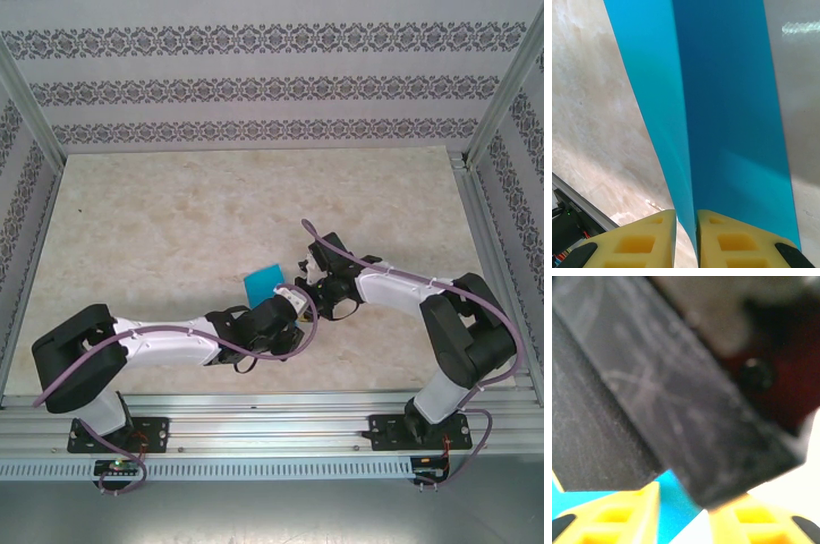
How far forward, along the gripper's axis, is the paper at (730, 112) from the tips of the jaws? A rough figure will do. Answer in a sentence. The forward distance from the fingertips along the gripper's pointing direction to the paper at (730, 112) is 3 centimetres.
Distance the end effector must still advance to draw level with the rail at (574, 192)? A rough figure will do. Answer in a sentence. Only counting the approach direction, the rail at (574, 192) is forward of the fingertip plane by 24 centimetres.
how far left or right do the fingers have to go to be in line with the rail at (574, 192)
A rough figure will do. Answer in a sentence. The left-right offset of the rail at (574, 192) with respect to the end effector is 20 centimetres to the left.
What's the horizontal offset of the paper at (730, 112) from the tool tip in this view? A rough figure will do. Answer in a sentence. Measured sideways from the fingers, the position of the paper at (730, 112) is 2 centimetres to the right.
